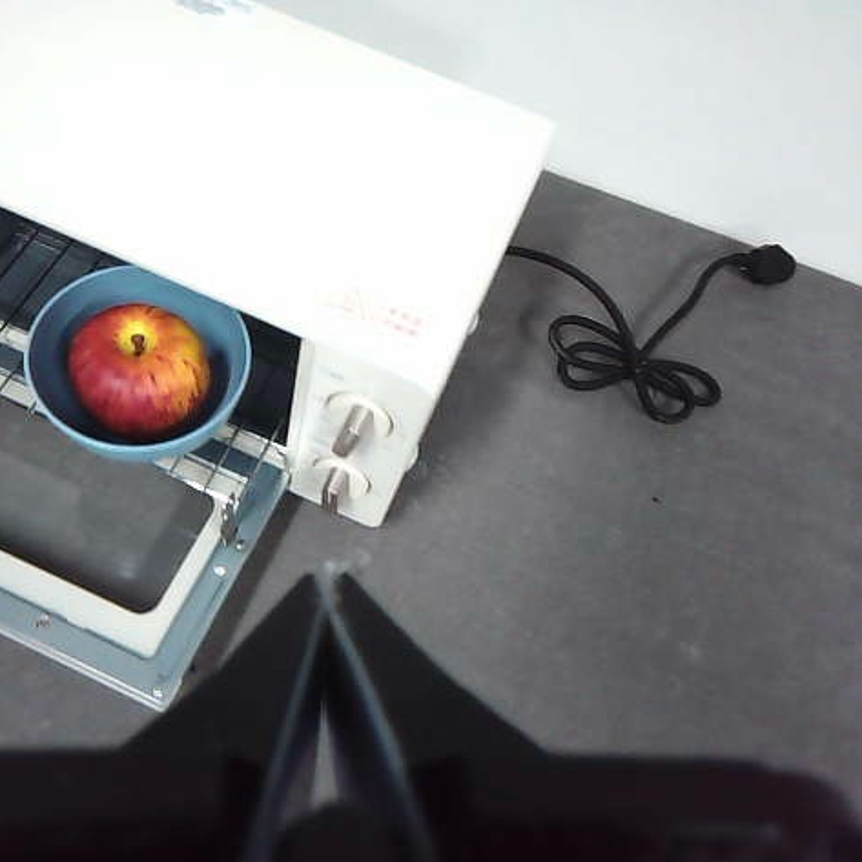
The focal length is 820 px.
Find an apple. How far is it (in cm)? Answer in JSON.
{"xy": [139, 365], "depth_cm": 42.4}
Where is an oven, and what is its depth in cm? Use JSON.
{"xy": [6, 150], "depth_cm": 41.1}
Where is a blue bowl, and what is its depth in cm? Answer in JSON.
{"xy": [102, 290], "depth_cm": 46.0}
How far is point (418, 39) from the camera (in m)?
0.703
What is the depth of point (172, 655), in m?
0.450
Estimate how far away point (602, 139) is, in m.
0.709
